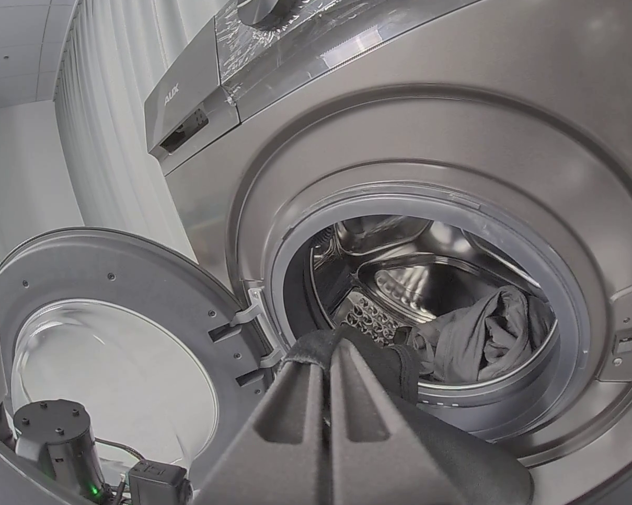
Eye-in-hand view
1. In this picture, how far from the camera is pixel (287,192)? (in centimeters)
25.5 centimeters.
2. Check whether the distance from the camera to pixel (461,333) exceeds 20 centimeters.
Yep.
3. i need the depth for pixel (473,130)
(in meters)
0.141 meters.
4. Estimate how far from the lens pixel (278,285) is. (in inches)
12.5 inches.
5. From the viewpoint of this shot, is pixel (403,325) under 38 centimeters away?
Nope.
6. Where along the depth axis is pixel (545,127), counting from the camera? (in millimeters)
114 millimeters.
